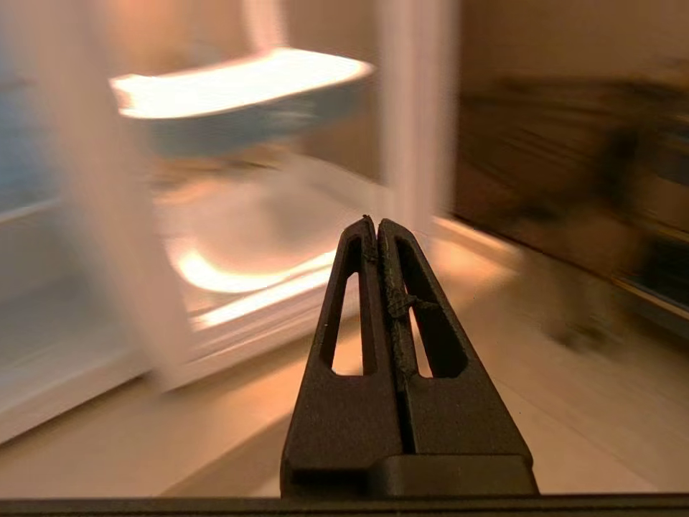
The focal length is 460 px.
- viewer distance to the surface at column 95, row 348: 19.7in
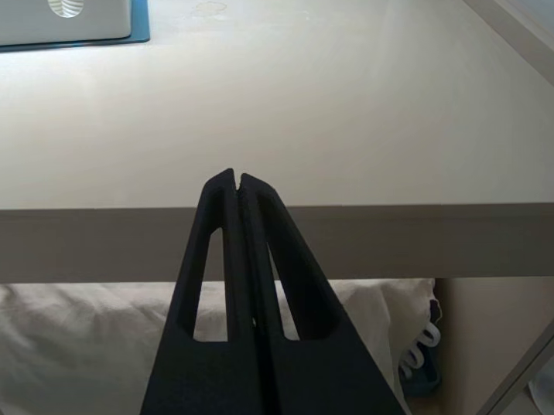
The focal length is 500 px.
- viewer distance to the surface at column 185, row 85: 20.6in
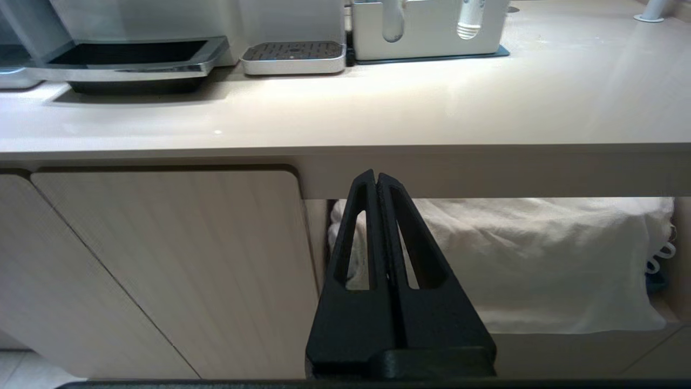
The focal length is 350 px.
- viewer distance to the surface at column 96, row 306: 31.0in
